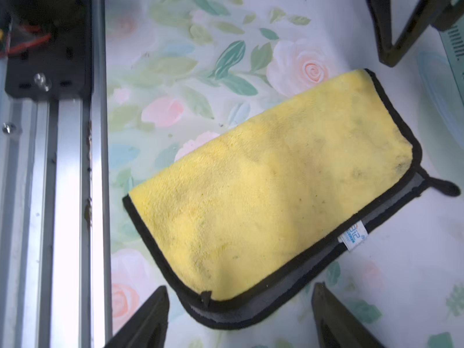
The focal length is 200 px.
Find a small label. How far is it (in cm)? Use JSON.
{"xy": [355, 235], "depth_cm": 19.4}
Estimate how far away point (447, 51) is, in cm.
28.7
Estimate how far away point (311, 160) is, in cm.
20.5
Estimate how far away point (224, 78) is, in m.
0.231
